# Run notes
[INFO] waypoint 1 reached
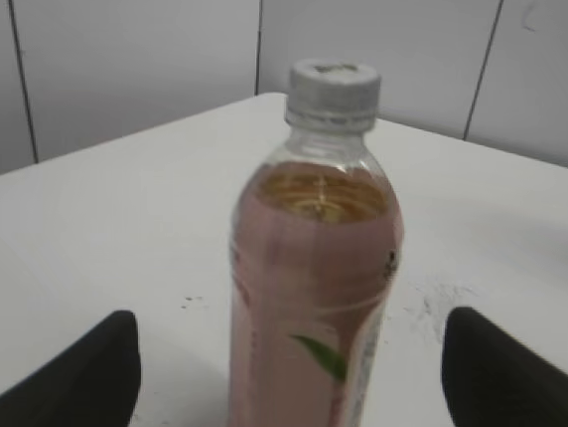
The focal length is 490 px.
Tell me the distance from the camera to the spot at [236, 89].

89.2 cm

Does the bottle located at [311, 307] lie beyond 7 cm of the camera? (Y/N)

Y

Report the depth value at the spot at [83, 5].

63.3 cm

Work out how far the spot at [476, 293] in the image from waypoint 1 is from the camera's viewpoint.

40.0 cm

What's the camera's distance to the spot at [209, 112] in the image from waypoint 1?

74.8 cm

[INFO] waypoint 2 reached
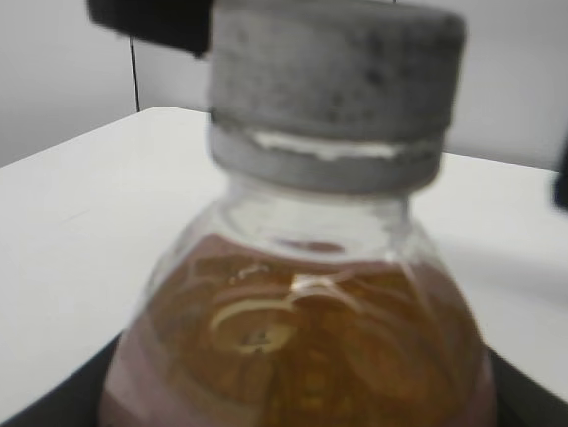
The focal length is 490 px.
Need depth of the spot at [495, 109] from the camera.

59.4 cm

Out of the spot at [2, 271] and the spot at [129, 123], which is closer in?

the spot at [2, 271]

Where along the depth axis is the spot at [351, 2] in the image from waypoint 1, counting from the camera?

74.4 cm

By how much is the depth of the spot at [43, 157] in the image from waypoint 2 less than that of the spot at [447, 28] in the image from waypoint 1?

12.1 cm

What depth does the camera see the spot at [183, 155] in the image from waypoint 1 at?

60.3 cm

